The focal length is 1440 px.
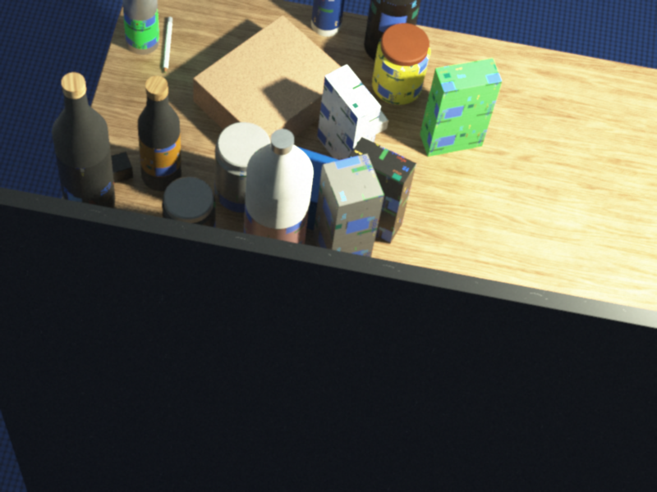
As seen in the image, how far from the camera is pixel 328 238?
2035 millimetres

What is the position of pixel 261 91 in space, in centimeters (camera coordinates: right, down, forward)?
(-10.1, -23.4, 217.8)

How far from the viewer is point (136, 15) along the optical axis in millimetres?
2184

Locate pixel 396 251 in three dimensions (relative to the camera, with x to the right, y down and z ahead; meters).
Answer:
(0.100, 0.008, 2.133)

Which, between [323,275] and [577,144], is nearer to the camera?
[323,275]

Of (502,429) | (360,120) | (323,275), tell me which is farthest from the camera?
(360,120)

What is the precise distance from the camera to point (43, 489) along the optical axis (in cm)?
232.2

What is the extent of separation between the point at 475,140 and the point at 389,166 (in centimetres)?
26.2

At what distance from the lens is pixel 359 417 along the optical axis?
1844 mm

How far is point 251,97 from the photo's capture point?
2.171m

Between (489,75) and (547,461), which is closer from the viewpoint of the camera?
(547,461)

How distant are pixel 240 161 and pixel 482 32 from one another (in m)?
1.378

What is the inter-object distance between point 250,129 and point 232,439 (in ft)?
1.445

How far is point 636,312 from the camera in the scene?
1.509 m

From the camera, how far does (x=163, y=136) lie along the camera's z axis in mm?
2030

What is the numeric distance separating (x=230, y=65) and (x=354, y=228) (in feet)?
1.212

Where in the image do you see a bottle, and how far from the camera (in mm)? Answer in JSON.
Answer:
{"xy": [158, 138], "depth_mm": 2031}

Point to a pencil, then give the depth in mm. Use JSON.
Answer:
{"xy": [167, 43], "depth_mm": 2277}

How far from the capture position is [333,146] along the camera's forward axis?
7.150 ft
